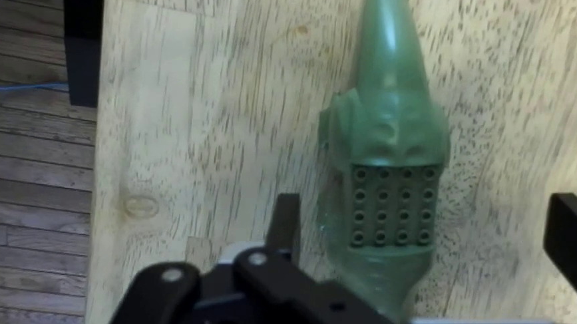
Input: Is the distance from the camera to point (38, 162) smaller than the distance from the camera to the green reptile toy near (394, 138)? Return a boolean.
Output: false
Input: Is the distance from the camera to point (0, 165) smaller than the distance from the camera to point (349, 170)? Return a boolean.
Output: false
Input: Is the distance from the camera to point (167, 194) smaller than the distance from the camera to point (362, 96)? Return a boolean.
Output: false
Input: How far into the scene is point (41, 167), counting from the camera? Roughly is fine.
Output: 119 cm
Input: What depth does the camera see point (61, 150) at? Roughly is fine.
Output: 117 cm
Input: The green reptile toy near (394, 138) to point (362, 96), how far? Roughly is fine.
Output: 2 cm
